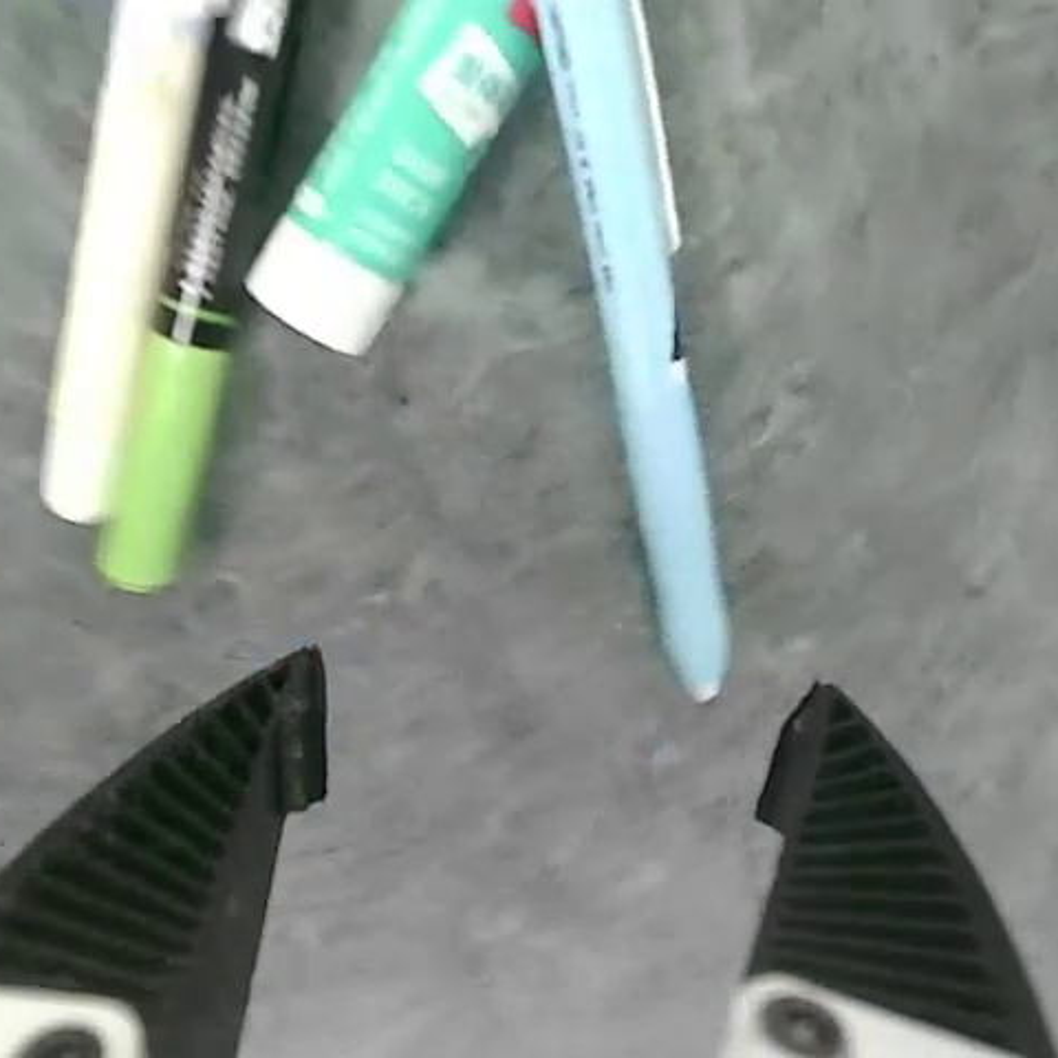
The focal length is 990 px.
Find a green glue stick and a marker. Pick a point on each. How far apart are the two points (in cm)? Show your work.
Green glue stick: pixel (448, 76), depth ≈ 13.3 cm
Marker: pixel (184, 364), depth ≈ 14.8 cm
Offset across the image ≈ 5.3 cm
Depth offset = 14.8 - 13.3 = 1.5 cm
Straight-line distance = √(offset across the image² + depth offset²) = √(5.3² + 1.5²) = 5.5 cm
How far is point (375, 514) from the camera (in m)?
0.172
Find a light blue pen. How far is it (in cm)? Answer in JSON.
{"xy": [596, 38], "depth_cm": 12.9}
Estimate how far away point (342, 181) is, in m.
0.138
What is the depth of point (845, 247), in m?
0.165
